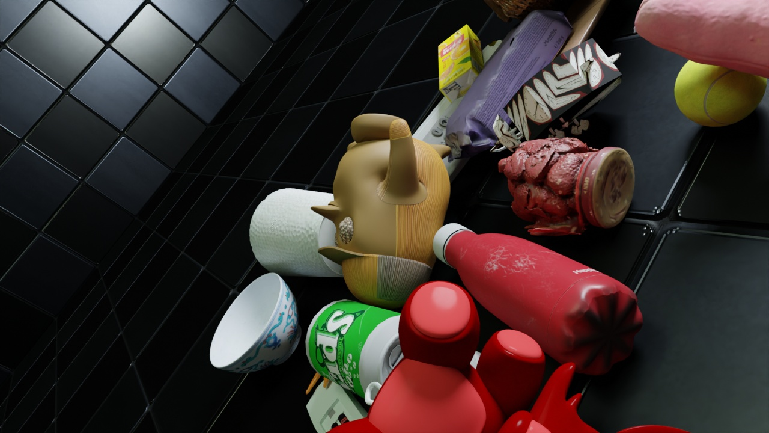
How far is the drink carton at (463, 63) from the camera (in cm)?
81.2
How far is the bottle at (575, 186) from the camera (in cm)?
51.1
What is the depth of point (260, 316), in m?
0.721
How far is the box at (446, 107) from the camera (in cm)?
82.1
